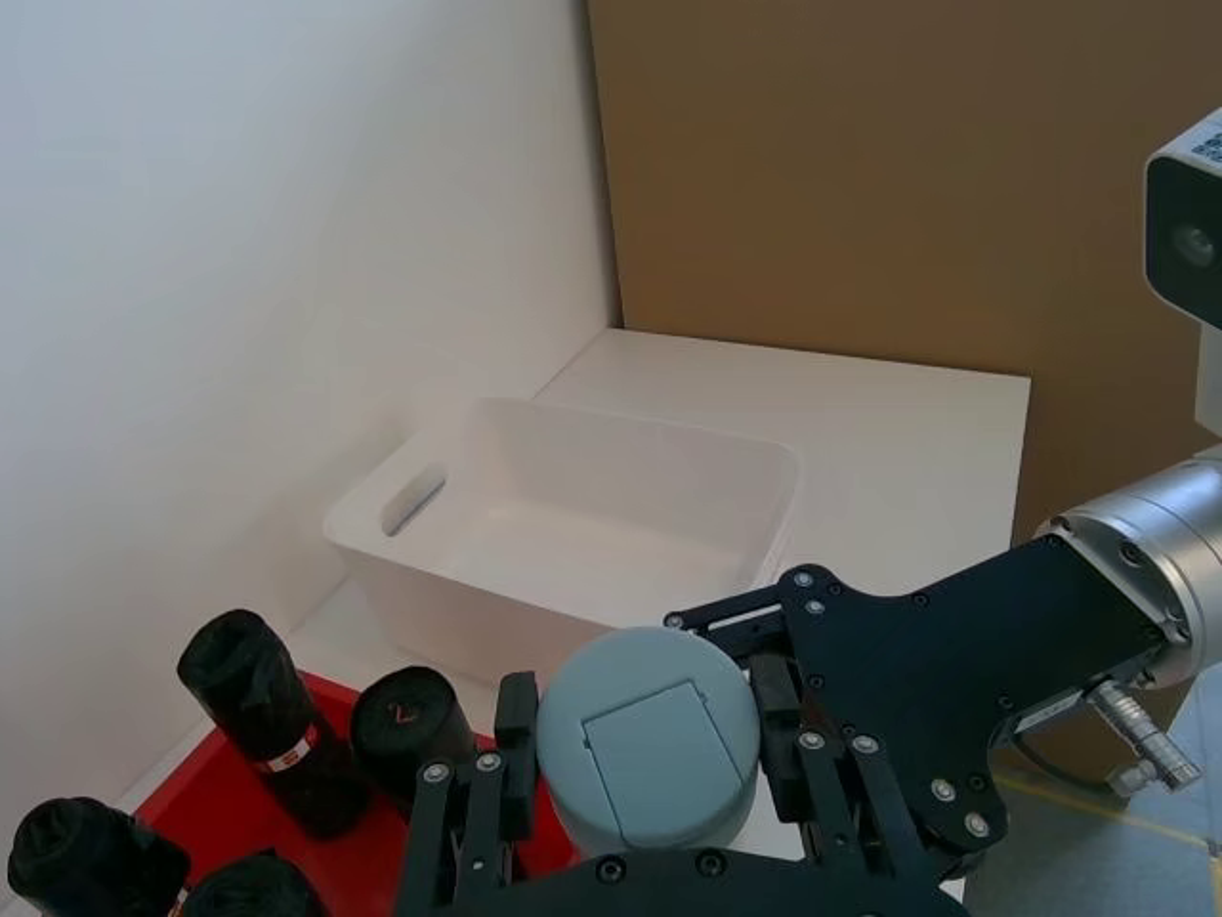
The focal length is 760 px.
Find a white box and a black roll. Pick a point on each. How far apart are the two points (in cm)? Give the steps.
White box: pixel (524, 530), depth ≈ 65.6 cm
Black roll: pixel (235, 667), depth ≈ 35.4 cm
Difference in the image plane ≈ 10.6 cm
Depth difference = 65.6 - 35.4 = 30.2 cm
Total distance = sqrt(difference in the image plane^2 + depth difference^2) = sqrt(10.6^2 + 30.2^2) = 32.0 cm
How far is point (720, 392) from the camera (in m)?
0.82
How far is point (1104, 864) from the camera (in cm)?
99.3
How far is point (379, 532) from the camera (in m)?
0.56
